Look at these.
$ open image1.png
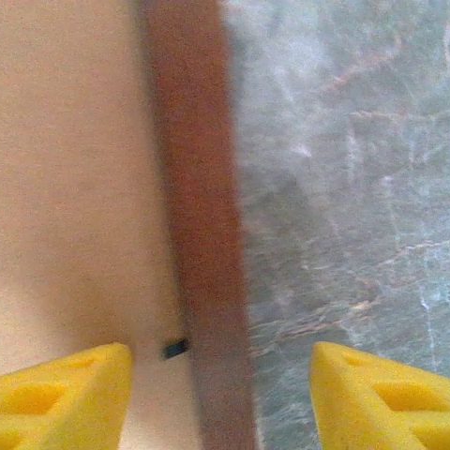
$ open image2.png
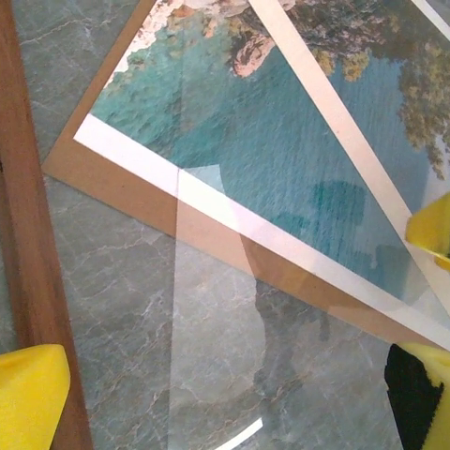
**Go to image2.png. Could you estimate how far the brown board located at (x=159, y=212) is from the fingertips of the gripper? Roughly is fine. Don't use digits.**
Twelve centimetres

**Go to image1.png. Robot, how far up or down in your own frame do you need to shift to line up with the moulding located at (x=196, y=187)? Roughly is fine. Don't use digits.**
Four centimetres up

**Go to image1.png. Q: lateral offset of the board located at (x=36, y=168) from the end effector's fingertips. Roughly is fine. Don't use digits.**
Four centimetres to the left

